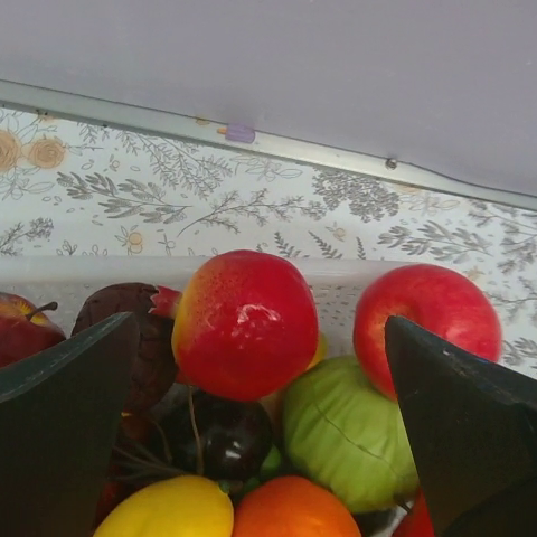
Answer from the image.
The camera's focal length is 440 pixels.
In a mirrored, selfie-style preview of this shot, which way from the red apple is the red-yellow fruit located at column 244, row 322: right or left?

right

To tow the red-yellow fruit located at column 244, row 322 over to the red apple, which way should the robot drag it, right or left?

right

